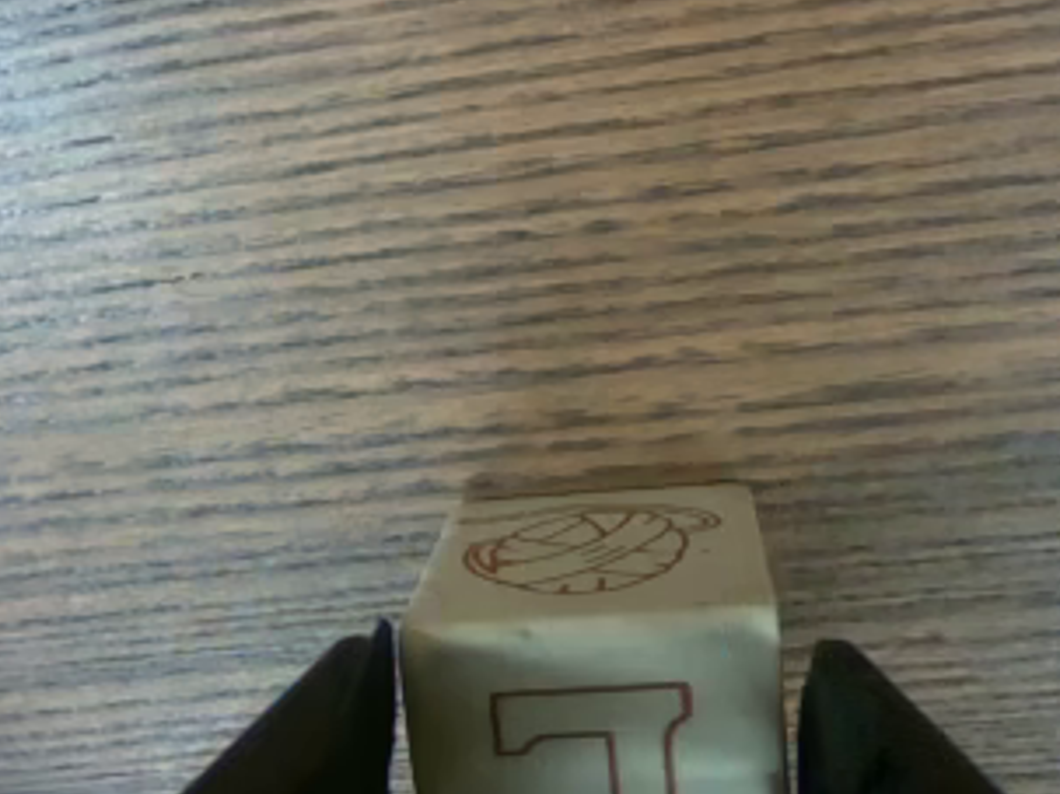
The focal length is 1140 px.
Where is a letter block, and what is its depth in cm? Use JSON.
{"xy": [589, 645], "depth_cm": 8.6}
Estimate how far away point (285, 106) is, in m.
0.112
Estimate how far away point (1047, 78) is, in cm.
10.9
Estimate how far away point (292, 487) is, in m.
0.119
